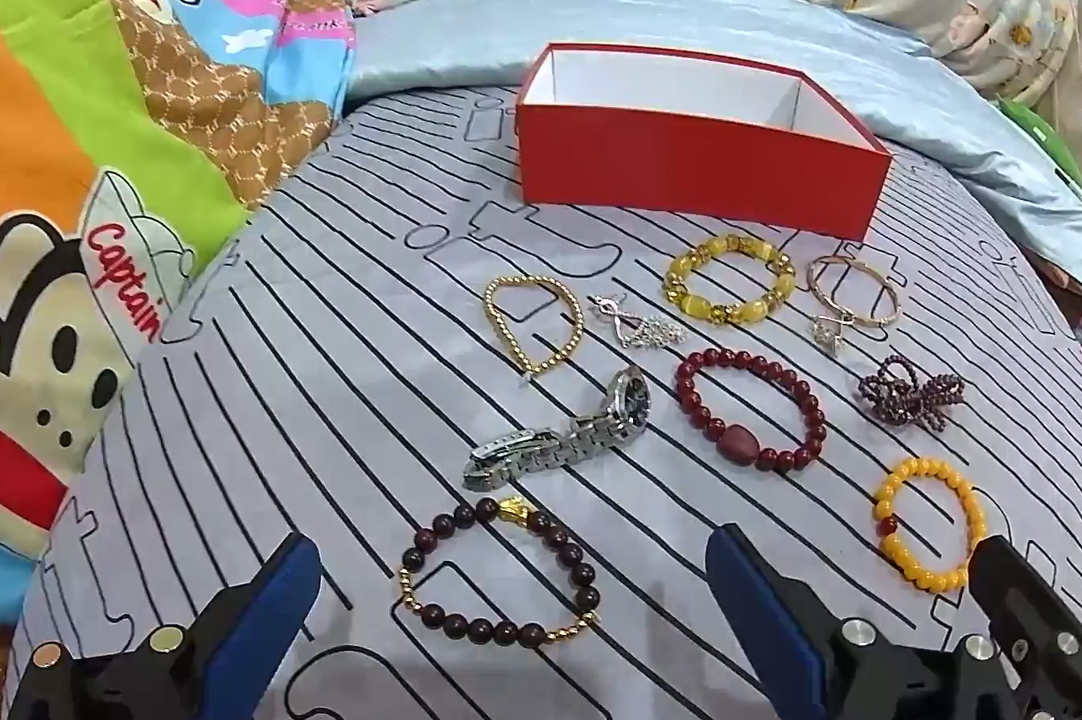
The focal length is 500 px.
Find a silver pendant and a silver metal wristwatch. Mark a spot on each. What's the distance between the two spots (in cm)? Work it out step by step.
Silver pendant: at (635, 330), depth: about 21.9 cm
Silver metal wristwatch: at (501, 461), depth: about 17.5 cm
Gap in the image plane: about 8.0 cm
Depth gap = 21.9 - 17.5 = 4.4 cm
Total distance = sqrt(gap in the image plane^2 + depth gap^2) = sqrt(8.0^2 + 4.4^2) = 9.1 cm
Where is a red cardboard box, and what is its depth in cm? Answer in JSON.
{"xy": [639, 127], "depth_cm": 23.3}
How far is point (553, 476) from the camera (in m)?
0.178
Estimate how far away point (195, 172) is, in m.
0.306
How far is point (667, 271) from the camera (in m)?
0.237
